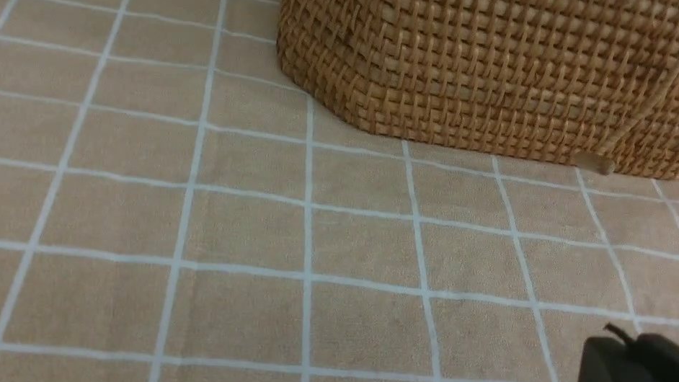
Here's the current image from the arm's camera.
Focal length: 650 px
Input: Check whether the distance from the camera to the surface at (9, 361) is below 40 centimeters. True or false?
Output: true
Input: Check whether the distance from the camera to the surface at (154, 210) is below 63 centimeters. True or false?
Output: true
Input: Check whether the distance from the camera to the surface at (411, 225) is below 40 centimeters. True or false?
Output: true
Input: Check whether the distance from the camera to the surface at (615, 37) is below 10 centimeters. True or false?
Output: false
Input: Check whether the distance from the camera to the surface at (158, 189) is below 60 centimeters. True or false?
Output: true
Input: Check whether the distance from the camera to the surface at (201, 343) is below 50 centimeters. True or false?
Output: true
